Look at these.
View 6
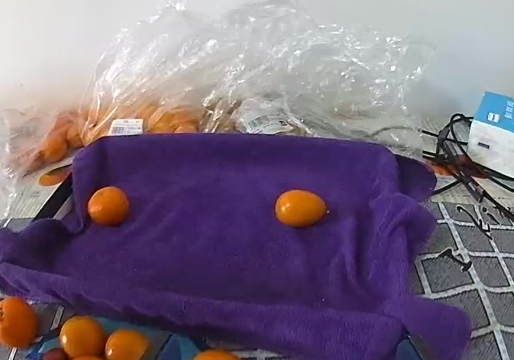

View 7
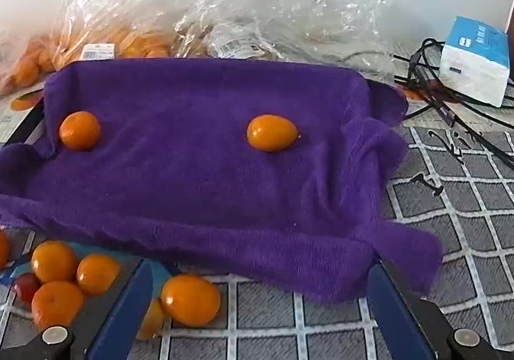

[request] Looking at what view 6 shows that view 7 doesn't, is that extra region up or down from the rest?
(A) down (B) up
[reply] B
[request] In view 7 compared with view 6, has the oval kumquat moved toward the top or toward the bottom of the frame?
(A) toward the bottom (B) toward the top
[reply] B
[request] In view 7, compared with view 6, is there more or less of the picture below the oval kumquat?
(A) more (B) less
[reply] A
